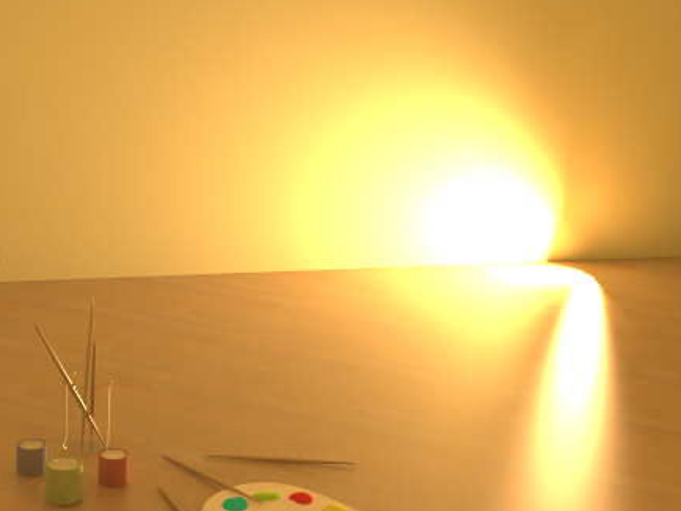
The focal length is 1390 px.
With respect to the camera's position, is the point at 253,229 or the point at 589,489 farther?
the point at 253,229

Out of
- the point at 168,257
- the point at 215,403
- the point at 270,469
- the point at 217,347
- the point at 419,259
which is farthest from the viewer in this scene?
the point at 419,259

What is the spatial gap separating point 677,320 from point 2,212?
2.04 meters

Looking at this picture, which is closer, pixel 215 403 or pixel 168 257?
pixel 215 403

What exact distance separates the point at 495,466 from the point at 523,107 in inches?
74.5

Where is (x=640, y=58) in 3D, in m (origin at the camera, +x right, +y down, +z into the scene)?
(1.02, -0.67, 4.76)

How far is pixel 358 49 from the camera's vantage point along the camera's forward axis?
436cm

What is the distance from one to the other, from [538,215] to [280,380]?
1613 mm

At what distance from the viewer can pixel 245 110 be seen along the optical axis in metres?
4.27

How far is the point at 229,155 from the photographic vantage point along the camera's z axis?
14.1ft

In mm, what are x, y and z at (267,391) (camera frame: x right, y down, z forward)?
(-177, 328, 3368)

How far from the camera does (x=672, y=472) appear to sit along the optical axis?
305 cm

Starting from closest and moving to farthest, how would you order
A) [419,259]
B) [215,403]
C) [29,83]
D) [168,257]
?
[215,403], [29,83], [168,257], [419,259]

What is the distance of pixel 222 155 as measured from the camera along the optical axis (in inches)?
168

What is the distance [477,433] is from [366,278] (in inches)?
51.7

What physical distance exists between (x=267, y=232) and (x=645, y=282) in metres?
1.27

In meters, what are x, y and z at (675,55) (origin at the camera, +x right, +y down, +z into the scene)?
(1.15, -0.69, 4.81)

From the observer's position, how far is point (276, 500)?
2750mm

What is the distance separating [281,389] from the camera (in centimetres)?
339

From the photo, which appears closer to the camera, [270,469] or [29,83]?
[270,469]

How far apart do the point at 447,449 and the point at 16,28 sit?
1802 mm

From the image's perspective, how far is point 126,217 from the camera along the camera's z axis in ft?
13.8

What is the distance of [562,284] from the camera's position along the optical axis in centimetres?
453
